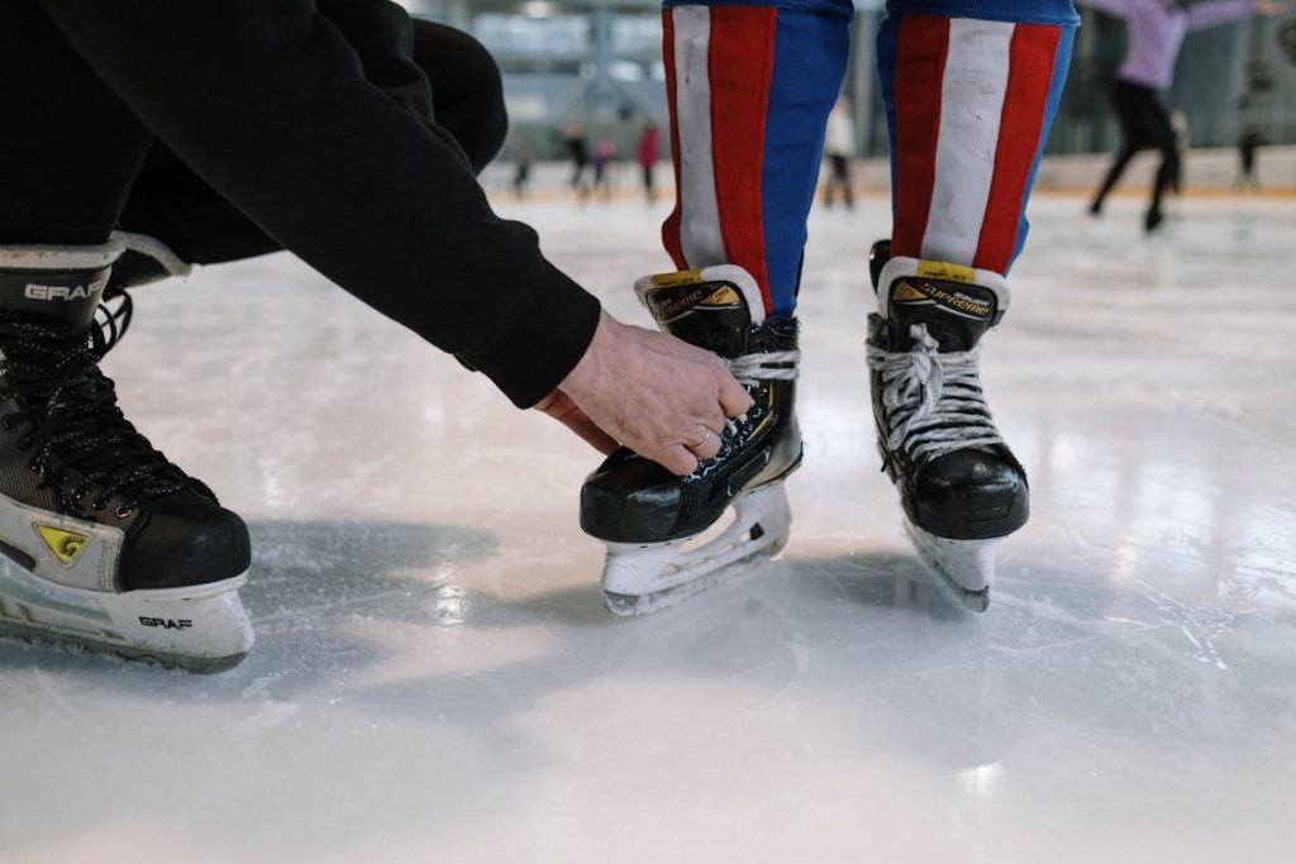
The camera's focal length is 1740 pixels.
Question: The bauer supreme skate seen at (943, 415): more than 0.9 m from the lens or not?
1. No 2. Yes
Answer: 2. Yes

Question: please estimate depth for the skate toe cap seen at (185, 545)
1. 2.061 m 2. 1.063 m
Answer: 2. 1.063 m

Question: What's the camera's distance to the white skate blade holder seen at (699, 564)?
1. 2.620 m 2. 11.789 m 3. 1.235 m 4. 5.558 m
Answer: 3. 1.235 m

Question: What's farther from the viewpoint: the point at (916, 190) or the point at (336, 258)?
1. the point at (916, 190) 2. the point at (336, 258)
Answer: 1. the point at (916, 190)

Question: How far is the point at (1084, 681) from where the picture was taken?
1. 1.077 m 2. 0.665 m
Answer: 1. 1.077 m

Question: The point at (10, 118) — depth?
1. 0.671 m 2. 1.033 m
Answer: 2. 1.033 m

